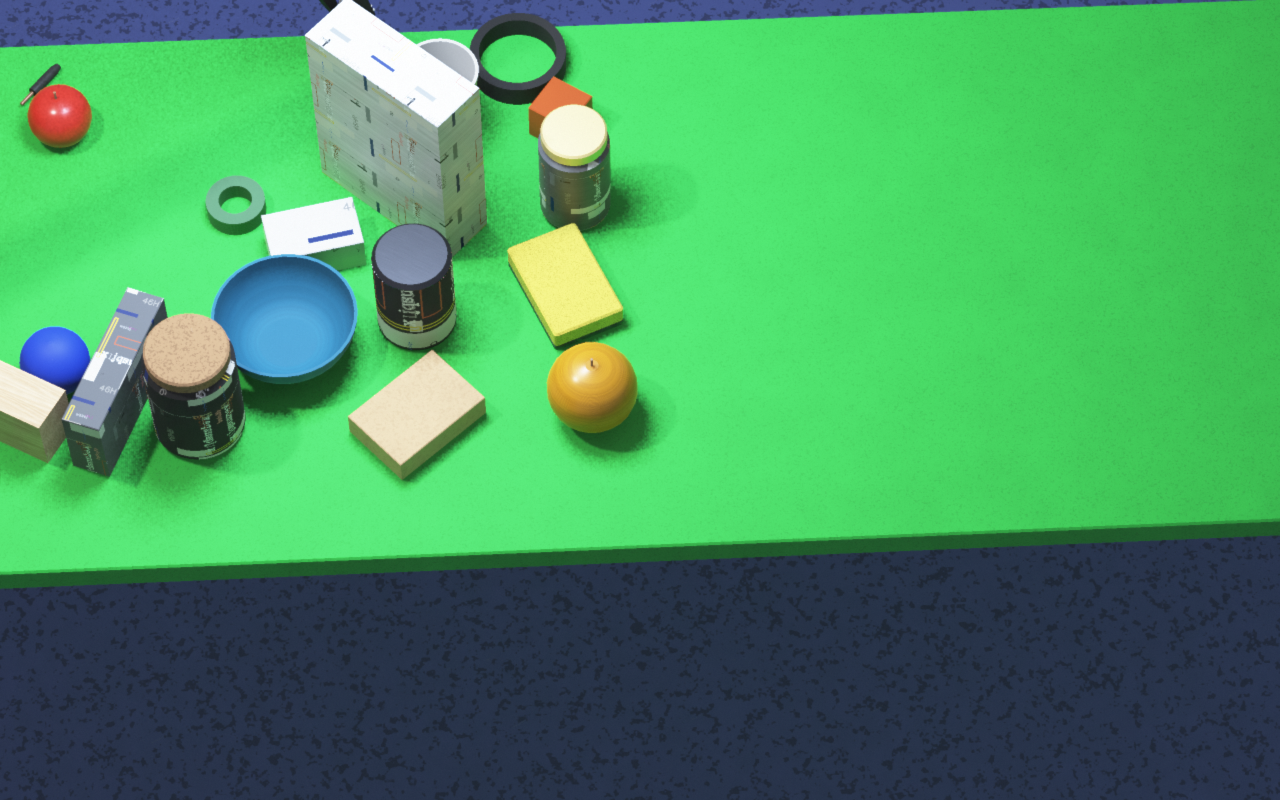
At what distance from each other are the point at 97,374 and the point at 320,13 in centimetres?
125.7

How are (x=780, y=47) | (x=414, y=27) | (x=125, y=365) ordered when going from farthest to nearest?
1. (x=414, y=27)
2. (x=780, y=47)
3. (x=125, y=365)

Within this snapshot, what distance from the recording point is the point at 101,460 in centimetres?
333.1

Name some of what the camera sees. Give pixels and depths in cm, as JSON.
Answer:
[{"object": "sponge", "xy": [565, 286], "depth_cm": 343.2}, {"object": "jar", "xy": [574, 167], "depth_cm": 340.7}]

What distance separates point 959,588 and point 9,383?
3.950 feet

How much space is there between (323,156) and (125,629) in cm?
76.8

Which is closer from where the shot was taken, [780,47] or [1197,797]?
[780,47]

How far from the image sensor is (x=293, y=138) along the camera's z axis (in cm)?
355.3

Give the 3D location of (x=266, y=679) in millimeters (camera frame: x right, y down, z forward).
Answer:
(-408, 305, 4005)

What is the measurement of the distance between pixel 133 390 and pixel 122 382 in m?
0.039

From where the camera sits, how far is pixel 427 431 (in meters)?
3.348

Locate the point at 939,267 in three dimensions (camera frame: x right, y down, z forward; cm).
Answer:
(28.4, -12.6, 347.7)

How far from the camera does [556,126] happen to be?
3.411 meters

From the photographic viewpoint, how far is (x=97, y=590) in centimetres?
406.3

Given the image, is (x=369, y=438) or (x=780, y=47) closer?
(x=369, y=438)

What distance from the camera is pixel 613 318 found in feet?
11.238

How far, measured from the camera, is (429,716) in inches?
156.78

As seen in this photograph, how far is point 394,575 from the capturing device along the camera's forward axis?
4074 millimetres
